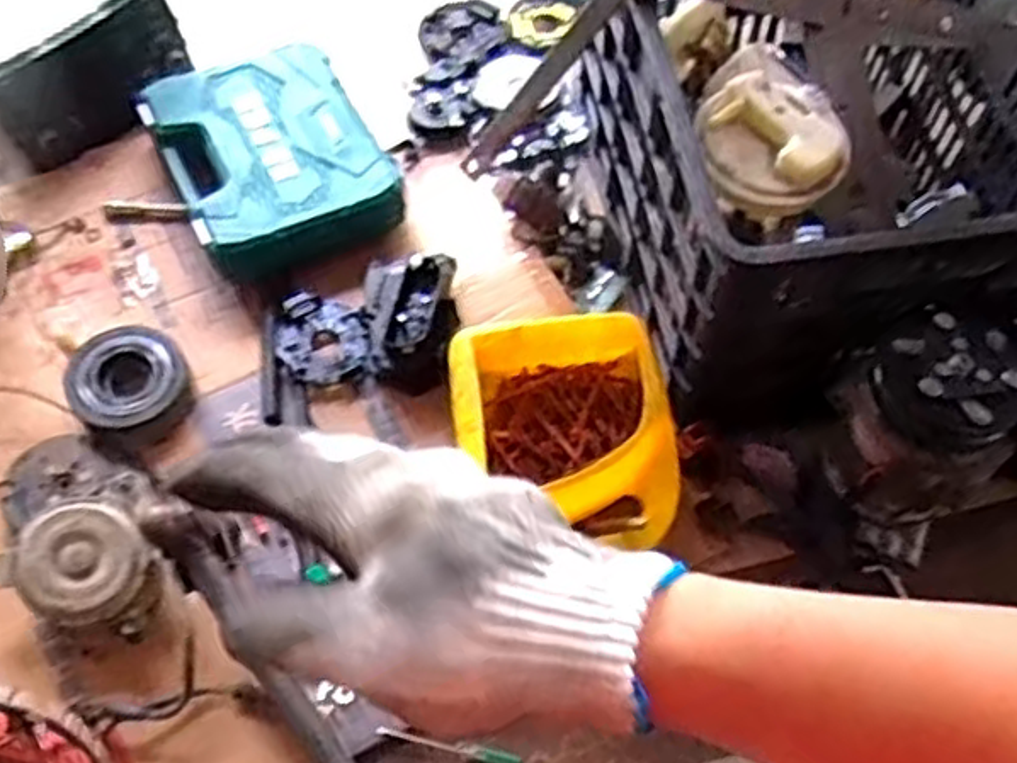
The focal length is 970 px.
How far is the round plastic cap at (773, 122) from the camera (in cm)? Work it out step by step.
Edge pixels: (720, 67), (813, 206)
Physical span ≈ 13.3 cm
Span in the image = √((813 − 720)² + (206 − 67)²) = 167 px
Distance from the camera = focal length × physical span / span in the image = 970 × 13.3 / 167 = 77.3 cm
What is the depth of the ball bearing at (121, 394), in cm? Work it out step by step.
Edge pixels: (63, 387), (194, 387)
Physical span ≈ 11.8 cm
Span in the image = 194 − 63 = 131 px
Distance from the camera = focal length × physical span / span in the image = 970 × 11.8 / 131 = 87.4 cm
